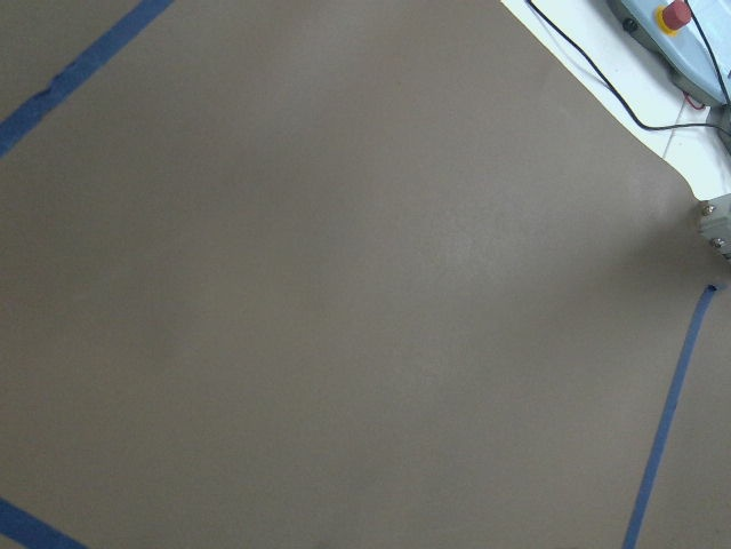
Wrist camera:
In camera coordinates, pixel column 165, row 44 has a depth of 27cm.
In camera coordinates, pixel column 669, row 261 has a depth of 39cm.
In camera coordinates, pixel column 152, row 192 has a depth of 25cm.
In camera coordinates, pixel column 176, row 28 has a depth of 27cm.
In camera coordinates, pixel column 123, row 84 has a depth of 25cm.
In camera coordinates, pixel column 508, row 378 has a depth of 31cm.
